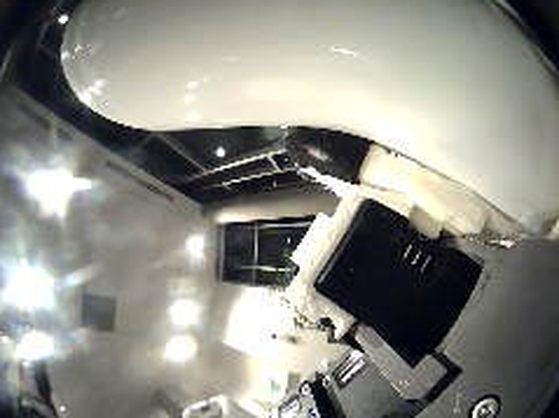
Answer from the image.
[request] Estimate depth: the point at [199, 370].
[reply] It's 2.71 m away.
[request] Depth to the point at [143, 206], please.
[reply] 2.73 m from the camera.
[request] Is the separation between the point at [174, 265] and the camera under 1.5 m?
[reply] No
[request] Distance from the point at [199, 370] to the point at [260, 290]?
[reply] roughly 2.38 m
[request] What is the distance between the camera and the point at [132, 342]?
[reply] Roughly 1.89 m from the viewpoint.
